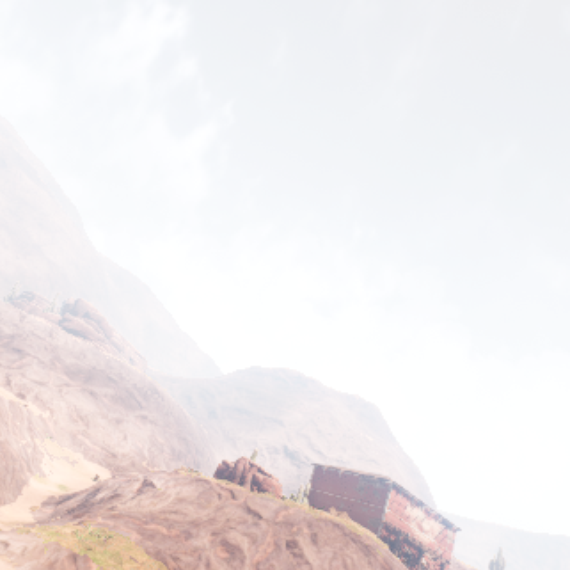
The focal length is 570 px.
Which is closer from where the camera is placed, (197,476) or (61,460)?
(197,476)

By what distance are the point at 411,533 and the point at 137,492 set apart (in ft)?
82.2

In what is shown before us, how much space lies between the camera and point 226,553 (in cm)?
2786

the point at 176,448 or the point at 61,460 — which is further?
the point at 176,448

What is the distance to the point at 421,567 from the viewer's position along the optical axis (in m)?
49.2

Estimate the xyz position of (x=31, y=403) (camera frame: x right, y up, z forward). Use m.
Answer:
(-26.52, -12.35, 56.05)

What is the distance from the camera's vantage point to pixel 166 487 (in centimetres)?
3392

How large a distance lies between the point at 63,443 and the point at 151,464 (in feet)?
34.3

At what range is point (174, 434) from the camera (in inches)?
2680

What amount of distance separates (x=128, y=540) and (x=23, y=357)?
4170 cm

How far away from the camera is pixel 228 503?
3215 cm

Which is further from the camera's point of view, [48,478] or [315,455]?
[315,455]

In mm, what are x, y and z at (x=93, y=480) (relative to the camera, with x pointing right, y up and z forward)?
(-16797, -16786, 47814)

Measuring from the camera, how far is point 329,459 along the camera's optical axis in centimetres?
8338

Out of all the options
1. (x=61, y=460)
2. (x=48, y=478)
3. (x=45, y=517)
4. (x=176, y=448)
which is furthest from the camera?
(x=176, y=448)

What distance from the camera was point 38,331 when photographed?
6601cm

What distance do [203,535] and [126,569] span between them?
583 cm

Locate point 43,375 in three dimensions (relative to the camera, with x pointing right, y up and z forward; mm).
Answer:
(-27426, -10222, 60942)

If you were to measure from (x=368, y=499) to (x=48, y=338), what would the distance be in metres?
40.8

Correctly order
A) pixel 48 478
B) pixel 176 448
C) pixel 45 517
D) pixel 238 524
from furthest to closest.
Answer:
1. pixel 176 448
2. pixel 48 478
3. pixel 45 517
4. pixel 238 524

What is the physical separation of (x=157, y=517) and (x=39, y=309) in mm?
53194

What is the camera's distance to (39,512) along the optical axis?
3466 cm

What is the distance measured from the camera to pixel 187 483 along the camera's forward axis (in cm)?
3458
